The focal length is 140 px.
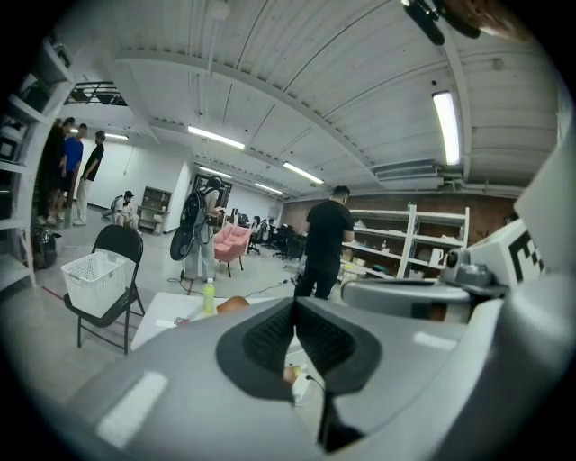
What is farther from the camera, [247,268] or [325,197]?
[325,197]

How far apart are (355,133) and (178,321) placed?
3.08 m

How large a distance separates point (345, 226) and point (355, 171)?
8.523 feet

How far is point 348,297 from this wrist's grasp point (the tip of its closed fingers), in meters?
0.05

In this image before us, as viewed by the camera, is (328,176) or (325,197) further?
(325,197)

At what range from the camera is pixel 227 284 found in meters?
1.86

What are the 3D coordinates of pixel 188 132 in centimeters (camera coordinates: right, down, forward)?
(-246.3, -232.2, 232.2)

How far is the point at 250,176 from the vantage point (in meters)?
5.08

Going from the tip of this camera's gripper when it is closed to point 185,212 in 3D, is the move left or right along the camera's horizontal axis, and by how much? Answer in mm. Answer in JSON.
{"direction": "left", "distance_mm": 1369}

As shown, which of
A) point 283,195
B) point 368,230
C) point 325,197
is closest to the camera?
point 368,230

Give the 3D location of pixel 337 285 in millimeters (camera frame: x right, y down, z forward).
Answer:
(1056, 1290, 2955)

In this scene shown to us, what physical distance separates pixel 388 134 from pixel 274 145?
2.36 metres

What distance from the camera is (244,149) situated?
3.08 metres

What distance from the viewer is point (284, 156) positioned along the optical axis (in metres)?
3.30

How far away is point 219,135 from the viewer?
2086mm

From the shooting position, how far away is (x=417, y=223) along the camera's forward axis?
2251 mm

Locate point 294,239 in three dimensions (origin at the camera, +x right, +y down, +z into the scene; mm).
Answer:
(53, 208, 3360)

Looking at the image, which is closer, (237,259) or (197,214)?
(197,214)

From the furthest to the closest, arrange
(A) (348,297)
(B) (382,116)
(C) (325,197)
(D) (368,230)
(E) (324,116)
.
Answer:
1. (C) (325,197)
2. (D) (368,230)
3. (E) (324,116)
4. (B) (382,116)
5. (A) (348,297)

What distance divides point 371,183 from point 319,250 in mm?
3275

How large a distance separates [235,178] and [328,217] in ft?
16.42

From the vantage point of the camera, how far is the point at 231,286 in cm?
183.7

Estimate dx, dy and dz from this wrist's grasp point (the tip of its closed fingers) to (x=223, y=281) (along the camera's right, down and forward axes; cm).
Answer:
(-108.1, 73.6, 179.7)

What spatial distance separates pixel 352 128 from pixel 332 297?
2979 millimetres

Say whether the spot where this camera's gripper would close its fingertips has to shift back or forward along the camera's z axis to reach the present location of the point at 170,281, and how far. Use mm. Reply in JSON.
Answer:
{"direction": "forward", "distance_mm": 1269}

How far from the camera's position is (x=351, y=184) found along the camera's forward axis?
3.95 m

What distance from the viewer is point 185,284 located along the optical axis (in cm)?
146.9
